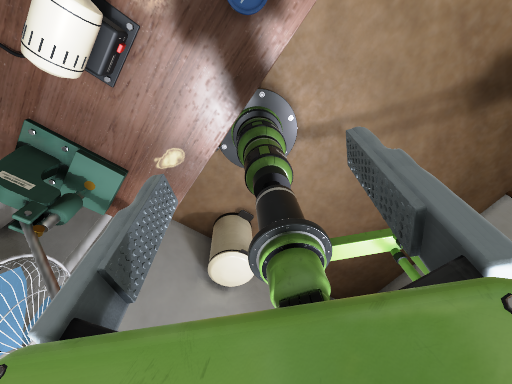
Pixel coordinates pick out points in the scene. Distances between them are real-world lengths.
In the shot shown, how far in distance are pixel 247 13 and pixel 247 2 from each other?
0.047ft

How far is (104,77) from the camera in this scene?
45.1 cm

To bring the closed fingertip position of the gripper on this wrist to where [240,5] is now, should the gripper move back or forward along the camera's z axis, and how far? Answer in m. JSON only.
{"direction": "forward", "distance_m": 0.246}

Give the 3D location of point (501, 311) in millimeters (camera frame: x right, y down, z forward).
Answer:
(36, 18, 37)

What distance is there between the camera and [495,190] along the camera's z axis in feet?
5.318

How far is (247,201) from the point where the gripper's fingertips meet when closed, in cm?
138.3

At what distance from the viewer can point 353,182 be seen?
1514mm

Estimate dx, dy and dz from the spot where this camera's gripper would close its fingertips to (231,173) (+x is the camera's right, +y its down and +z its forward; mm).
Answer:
(-139, -93, 1281)

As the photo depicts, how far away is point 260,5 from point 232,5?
1.73 inches

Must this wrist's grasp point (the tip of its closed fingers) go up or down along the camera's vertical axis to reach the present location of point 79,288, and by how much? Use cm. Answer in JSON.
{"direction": "down", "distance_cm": 4.5}

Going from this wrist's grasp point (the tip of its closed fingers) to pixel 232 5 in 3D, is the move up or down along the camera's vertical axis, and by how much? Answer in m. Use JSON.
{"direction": "up", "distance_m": 0.278}

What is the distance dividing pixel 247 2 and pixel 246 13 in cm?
1.4

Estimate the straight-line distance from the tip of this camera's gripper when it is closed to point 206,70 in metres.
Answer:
0.397

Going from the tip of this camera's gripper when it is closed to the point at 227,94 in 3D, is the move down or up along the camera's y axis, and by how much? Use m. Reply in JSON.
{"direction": "up", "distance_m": 0.178}

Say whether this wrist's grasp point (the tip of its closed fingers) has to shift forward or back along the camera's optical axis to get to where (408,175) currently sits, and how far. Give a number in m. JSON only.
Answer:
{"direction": "back", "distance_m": 0.059}

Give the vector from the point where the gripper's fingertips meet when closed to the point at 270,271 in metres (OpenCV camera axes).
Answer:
(0.026, 0.153, 0.294)

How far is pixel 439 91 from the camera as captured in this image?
1.286 meters

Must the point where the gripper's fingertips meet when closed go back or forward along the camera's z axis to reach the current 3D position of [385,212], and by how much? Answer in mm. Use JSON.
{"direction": "back", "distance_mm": 46}

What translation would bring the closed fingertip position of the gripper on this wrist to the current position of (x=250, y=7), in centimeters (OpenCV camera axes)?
(-0.8, -27.8, 24.8)

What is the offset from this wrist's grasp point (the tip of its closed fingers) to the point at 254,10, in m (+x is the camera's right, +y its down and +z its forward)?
(-0.002, -0.274, 0.249)
